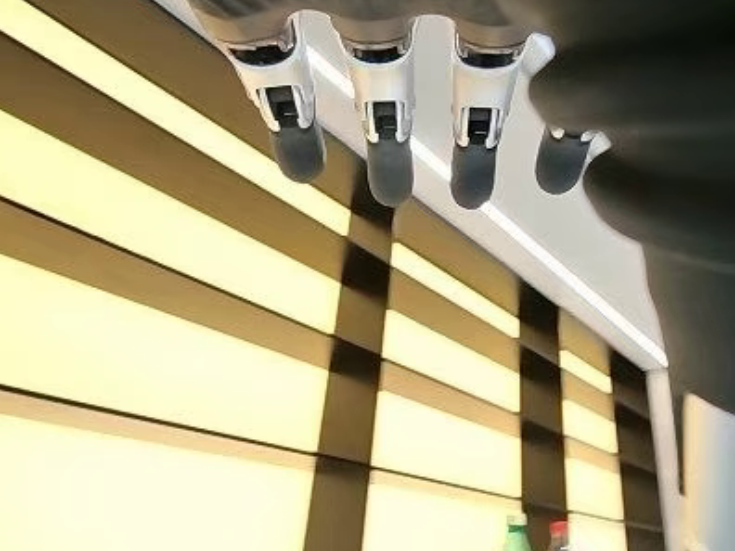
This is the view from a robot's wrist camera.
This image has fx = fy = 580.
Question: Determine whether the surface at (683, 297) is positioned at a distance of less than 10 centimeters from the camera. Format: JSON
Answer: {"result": true}

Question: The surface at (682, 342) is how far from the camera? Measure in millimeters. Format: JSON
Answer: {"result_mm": 72}

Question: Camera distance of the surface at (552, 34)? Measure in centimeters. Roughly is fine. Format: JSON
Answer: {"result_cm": 7}

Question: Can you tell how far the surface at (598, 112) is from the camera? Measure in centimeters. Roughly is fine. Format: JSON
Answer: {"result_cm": 6}

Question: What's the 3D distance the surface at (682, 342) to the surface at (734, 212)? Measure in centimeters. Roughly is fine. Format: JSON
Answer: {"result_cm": 2}

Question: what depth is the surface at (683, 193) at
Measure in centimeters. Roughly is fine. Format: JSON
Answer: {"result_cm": 6}

